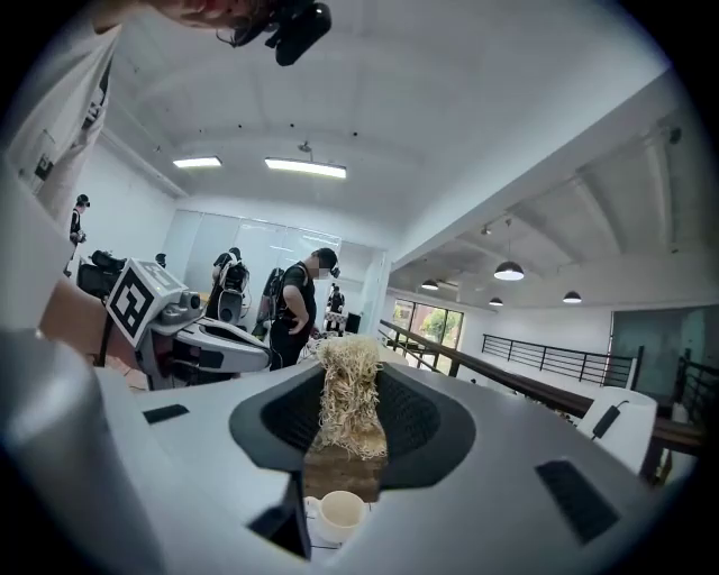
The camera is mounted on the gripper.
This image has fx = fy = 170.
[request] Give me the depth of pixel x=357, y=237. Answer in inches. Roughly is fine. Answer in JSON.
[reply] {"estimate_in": 129}
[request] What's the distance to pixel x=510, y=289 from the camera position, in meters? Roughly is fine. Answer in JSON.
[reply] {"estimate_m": 5.40}
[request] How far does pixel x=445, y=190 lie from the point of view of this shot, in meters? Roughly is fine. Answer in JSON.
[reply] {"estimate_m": 1.70}
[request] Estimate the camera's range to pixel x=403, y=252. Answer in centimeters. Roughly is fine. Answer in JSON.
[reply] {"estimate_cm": 282}
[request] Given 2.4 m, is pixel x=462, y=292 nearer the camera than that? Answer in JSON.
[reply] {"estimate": false}
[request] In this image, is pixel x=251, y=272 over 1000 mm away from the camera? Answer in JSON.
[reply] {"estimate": true}
